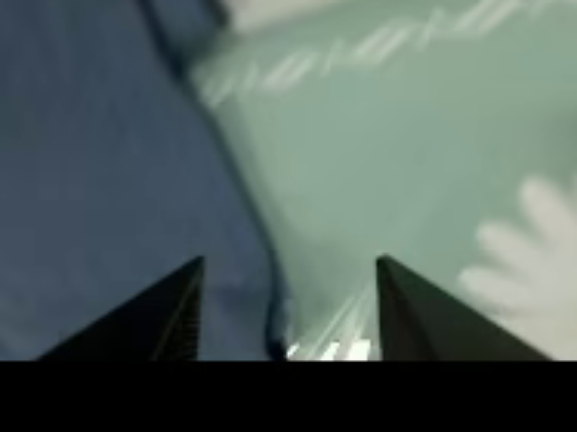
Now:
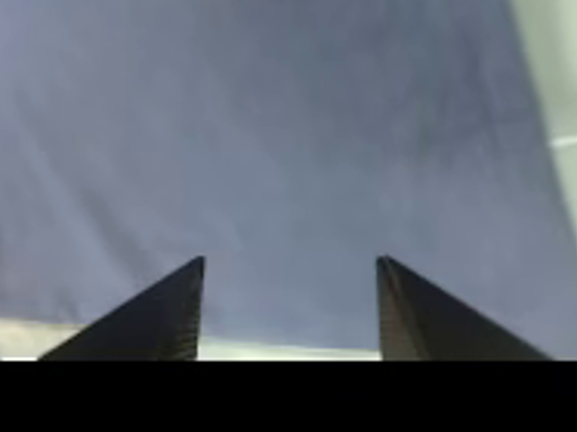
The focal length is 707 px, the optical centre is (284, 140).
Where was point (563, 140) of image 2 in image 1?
hidden
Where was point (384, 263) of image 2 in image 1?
on the gripper
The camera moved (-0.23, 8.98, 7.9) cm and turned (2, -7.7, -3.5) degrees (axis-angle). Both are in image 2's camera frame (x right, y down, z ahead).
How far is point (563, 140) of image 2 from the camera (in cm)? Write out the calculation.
Same point in image 1: hidden, so can't triangulate
Estimated depth ~ 19.0 cm
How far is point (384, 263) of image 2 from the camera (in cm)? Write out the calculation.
Same point in image 1: it moves with the camera, so can't triangulate
Estimated depth ~ 19.0 cm
